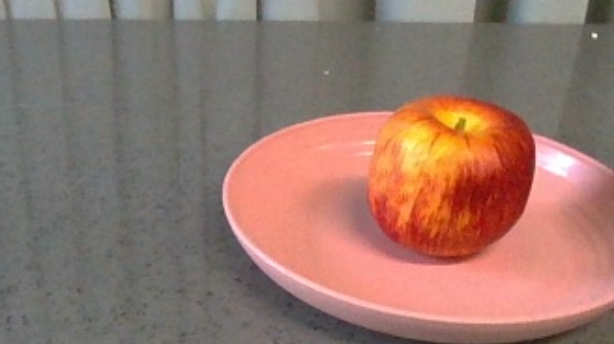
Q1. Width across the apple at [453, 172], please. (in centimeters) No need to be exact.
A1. 7 cm

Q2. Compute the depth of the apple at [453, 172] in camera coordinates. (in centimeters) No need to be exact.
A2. 30 cm

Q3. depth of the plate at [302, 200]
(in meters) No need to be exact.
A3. 0.37 m

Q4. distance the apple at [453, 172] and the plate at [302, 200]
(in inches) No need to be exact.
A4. 4 in

